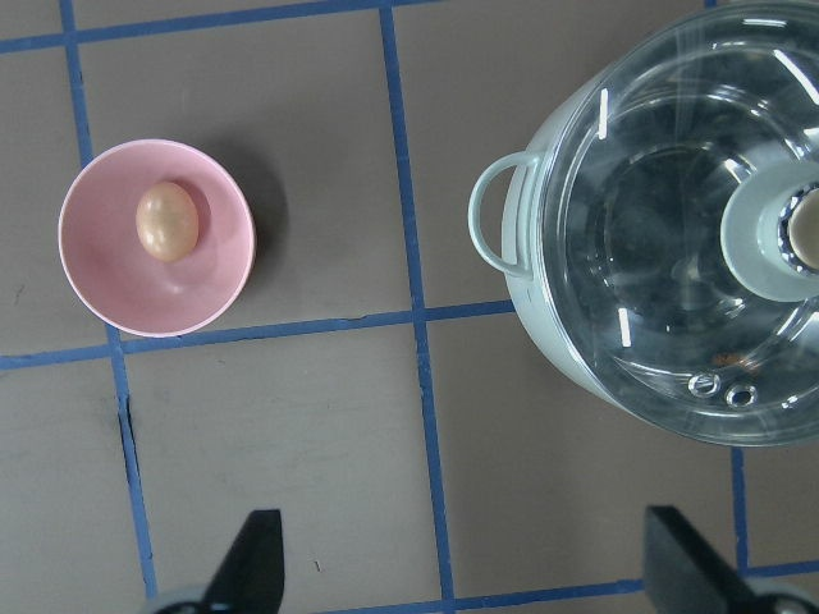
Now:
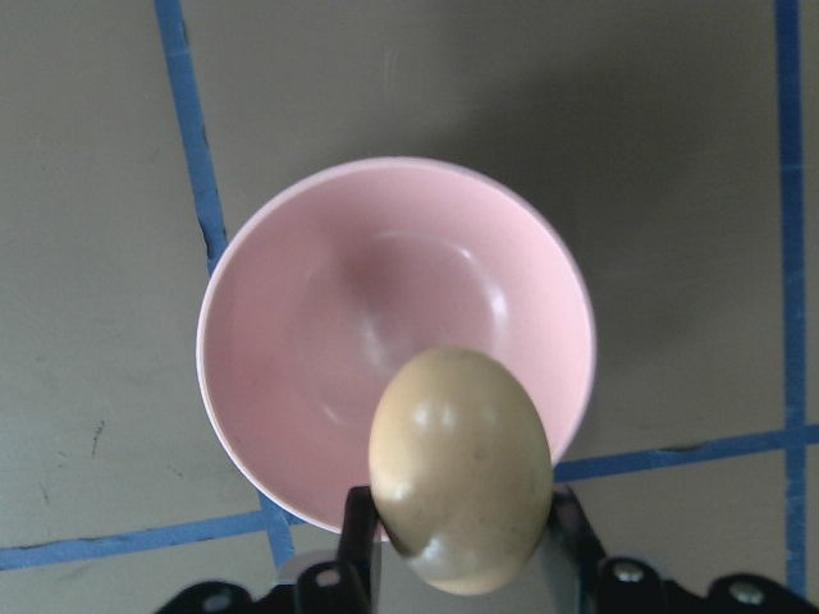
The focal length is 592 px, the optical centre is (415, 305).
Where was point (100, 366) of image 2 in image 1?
[23, 253]
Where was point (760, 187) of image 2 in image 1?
[387, 168]
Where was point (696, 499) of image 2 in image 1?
[362, 351]
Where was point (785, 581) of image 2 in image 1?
[421, 410]
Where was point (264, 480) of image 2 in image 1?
[87, 294]
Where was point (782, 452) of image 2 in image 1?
[412, 324]
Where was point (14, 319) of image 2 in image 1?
out of view
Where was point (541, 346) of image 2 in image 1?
[245, 240]
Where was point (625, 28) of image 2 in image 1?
[309, 82]
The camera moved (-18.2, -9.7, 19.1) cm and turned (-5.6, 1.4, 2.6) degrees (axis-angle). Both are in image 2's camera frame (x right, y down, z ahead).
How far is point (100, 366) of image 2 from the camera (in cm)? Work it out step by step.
Same point in image 1: (23, 253)
Lens distortion: small
With the camera's turn undone = (23, 253) rotated by (5.6, -1.4, -2.6) degrees = (-6, 211)
Shift in y = 211 − 366 = -155 px
Pixels from centre = 211 − 305 = -94 px
Depth = (focal length × move down − pixels from centre × move ahead) ÷ shift = (592 × (-9.7) − (-94) × 19.1) ÷ (-155) = (-5742.4 − (-1795.4)) ÷ (-155) = -3947 ÷ (-155) = 25.5 cm
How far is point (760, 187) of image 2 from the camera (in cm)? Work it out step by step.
Same point in image 1: (387, 168)
Lens distortion: small
With the camera's turn undone = (387, 168) rotated by (5.6, -1.4, -2.6) degrees = (364, 107)
Shift in x = 364 − 760 = -396 px
Pixels from centre = 364 − 415 = -51 px
Depth = (focal length × move right − pixels from centre × move ahead) ÷ shift = (592 × (-18.2) − (-51) × 19.1) ÷ (-396) = (-10774.4 − (-974.1)) ÷ (-396) = -9800.3 ÷ (-396) = 24.7 cm
